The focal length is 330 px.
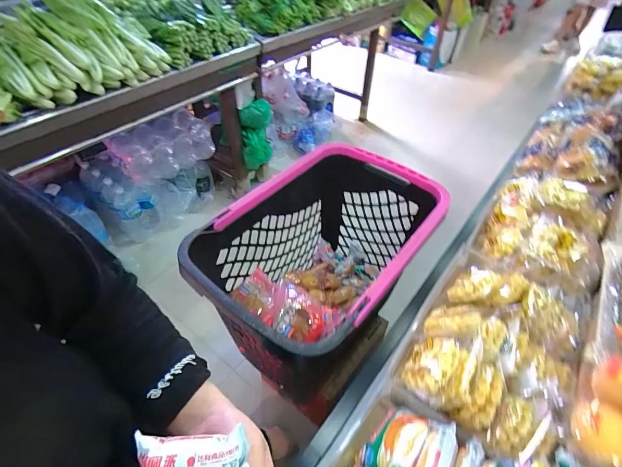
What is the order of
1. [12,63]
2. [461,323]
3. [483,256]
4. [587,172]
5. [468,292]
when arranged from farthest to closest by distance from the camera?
[12,63]
[587,172]
[483,256]
[468,292]
[461,323]

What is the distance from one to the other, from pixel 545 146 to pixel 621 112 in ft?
0.47

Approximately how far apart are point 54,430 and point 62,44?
1.13m

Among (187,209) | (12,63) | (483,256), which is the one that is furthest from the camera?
(187,209)

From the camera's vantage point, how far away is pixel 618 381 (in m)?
0.29

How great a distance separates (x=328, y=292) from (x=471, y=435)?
583 mm

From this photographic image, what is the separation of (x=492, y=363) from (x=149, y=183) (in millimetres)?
1549

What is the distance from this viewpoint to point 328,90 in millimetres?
2517

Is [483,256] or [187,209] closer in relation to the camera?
[483,256]

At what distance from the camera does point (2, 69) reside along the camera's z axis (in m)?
0.92

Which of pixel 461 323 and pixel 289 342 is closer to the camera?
pixel 461 323

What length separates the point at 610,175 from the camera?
68.8 cm

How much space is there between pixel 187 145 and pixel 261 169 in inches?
20.63

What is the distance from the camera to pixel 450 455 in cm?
36.3

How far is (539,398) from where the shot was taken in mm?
408

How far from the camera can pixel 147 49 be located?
1.06 meters

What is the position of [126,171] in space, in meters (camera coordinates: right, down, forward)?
(-0.859, -0.287, 1.572)

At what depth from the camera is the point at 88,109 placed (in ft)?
3.38

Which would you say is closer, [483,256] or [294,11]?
[483,256]

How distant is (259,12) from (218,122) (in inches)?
39.20

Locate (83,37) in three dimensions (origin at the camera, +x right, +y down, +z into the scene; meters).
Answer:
(-0.658, -0.566, 0.984)

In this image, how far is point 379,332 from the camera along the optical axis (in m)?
1.06

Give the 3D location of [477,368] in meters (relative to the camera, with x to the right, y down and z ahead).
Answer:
(0.220, 0.179, 0.433)
